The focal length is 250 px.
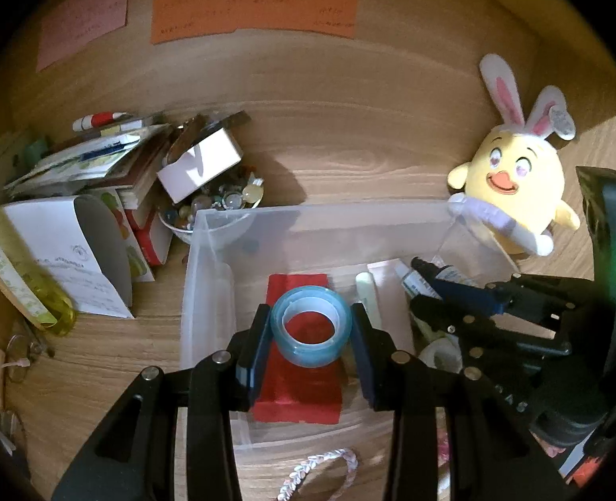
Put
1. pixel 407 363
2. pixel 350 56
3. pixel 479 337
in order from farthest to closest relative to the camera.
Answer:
pixel 350 56 → pixel 479 337 → pixel 407 363

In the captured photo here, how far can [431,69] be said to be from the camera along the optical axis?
0.206 metres

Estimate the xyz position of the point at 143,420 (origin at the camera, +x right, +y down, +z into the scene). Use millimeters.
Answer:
(-45, 46, 43)

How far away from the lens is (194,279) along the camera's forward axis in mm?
127

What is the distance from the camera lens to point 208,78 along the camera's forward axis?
18.5 centimetres

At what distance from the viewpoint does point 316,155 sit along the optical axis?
0.904ft

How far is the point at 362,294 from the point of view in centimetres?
20.7

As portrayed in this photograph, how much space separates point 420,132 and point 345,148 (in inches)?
4.28

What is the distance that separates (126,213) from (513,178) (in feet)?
1.316

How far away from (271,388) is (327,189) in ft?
0.814

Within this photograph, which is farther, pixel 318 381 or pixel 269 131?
pixel 269 131

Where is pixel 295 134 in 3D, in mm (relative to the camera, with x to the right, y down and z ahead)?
(-14, -129, 252)

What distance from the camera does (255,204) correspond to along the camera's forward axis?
0.717ft

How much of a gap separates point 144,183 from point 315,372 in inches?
7.63

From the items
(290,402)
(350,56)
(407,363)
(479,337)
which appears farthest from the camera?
(350,56)

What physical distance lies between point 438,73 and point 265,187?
0.266m

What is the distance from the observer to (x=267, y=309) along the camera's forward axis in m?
0.112

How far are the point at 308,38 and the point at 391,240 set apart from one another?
0.223 metres

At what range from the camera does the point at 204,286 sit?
0.147 m

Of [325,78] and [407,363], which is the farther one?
[325,78]

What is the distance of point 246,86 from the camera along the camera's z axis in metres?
0.202

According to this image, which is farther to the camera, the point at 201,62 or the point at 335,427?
the point at 201,62

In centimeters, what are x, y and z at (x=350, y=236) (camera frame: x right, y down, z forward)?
(3.8, -1.2, 21.5)
